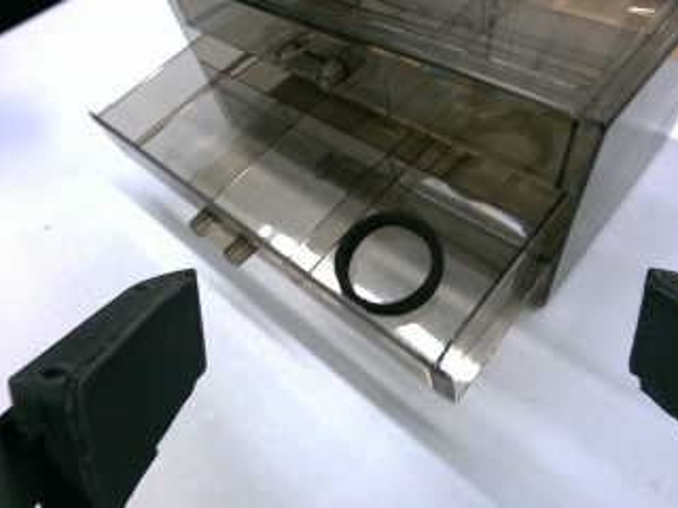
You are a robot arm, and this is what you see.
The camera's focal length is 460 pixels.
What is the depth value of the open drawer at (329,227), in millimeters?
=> roughly 249 millimeters
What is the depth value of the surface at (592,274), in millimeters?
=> roughly 203 millimeters
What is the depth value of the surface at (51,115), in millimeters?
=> roughly 372 millimeters
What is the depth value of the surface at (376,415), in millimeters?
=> roughly 189 millimeters
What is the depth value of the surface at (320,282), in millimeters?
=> roughly 156 millimeters
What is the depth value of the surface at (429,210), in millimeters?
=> roughly 241 millimeters
